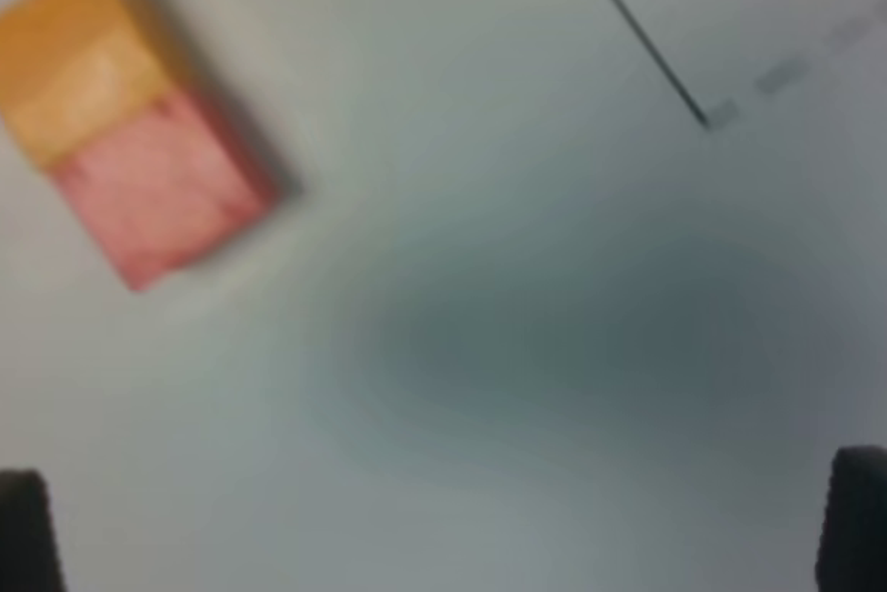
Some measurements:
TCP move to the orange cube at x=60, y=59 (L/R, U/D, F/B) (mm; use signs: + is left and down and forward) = [87, -35, 134]
